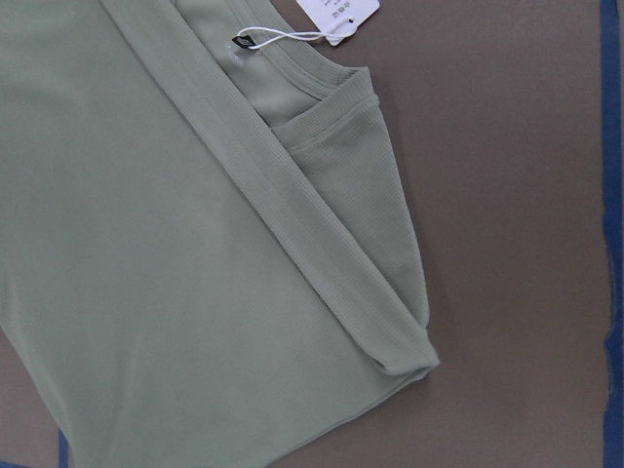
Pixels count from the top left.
Using depth, how far is the surface at (58, 418) from the surface at (293, 275)?
(1) 33.8cm
(2) 11.1cm
(3) 16.1cm
(4) 23.3cm
(4)
Depth estimate for the surface at (490, 223), please.
(1) 27.1cm
(2) 40.0cm
(1)
If I'm looking through this camera, how far away is the surface at (293, 275)?
(1) 17.8cm
(2) 30.7cm
(2)
